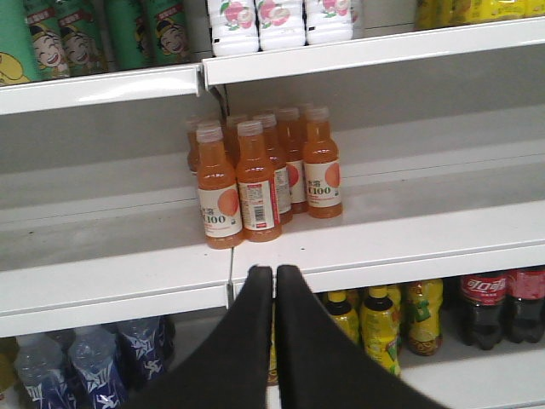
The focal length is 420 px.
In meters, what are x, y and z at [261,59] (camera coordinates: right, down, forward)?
(-0.010, -0.153, 0.484)

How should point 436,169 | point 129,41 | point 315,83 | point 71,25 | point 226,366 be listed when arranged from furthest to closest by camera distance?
1. point 436,169
2. point 315,83
3. point 129,41
4. point 71,25
5. point 226,366

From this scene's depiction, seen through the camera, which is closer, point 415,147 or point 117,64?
point 117,64

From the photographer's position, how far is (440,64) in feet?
2.760

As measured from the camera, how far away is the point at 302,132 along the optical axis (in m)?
0.758

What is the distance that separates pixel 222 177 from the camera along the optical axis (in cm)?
65.6

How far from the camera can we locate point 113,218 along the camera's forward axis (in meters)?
0.886

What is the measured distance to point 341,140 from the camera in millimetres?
886

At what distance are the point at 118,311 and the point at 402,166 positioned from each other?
0.627 metres

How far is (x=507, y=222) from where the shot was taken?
65.9 cm

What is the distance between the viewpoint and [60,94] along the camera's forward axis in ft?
1.590

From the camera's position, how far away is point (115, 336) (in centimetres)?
73.7

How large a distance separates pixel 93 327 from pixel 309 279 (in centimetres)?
37.9

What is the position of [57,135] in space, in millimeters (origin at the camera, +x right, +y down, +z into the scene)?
(-424, -115, 846)

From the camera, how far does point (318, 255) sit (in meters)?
0.631

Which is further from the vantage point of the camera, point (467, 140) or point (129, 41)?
point (467, 140)

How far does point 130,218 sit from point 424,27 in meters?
0.676

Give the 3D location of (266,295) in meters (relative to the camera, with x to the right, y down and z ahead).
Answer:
(-0.001, 0.024, 0.097)

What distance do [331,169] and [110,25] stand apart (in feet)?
1.537

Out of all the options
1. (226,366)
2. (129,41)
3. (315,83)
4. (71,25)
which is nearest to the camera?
(226,366)

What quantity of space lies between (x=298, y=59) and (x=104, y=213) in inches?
23.34

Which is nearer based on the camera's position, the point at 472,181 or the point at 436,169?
the point at 472,181

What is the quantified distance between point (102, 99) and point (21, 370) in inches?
19.27
